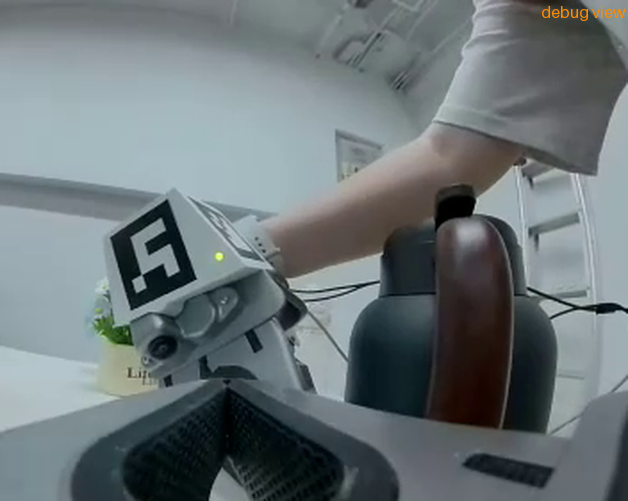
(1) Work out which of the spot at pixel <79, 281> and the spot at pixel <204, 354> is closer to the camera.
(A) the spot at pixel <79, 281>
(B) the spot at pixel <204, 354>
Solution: (B) the spot at pixel <204, 354>
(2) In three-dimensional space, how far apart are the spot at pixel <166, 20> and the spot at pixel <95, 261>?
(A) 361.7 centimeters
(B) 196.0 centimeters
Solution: (B) 196.0 centimeters
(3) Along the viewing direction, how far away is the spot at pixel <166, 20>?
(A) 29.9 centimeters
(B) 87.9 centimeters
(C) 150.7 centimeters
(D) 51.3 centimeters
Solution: (C) 150.7 centimeters
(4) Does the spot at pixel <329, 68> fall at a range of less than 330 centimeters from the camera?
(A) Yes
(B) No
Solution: (A) Yes
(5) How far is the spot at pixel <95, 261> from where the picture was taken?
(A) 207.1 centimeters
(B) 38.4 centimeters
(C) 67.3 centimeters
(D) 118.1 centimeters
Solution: (D) 118.1 centimeters
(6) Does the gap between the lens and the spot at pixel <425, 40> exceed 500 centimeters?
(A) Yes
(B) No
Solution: (B) No
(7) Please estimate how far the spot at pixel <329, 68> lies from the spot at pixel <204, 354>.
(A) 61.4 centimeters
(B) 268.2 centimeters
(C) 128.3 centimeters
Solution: (B) 268.2 centimeters
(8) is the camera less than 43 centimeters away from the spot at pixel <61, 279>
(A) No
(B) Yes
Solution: (A) No
